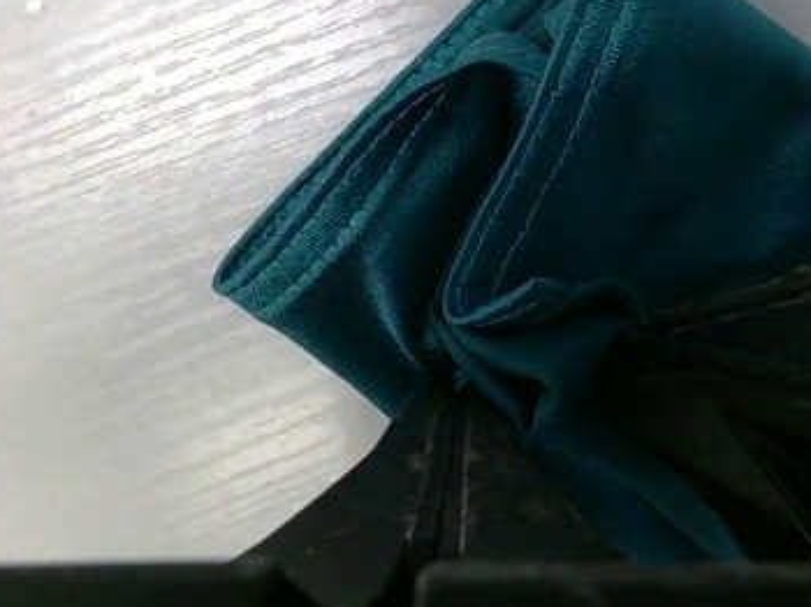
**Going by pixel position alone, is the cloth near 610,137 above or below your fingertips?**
The cloth near 610,137 appears above the fingertips in the shot.

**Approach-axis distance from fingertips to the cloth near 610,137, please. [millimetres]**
12 millimetres forward.

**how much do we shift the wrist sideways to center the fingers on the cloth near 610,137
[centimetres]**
Close to 2.1 centimetres right.

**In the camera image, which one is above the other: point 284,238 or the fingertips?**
Point 284,238 appears above the fingertips in the camera image.

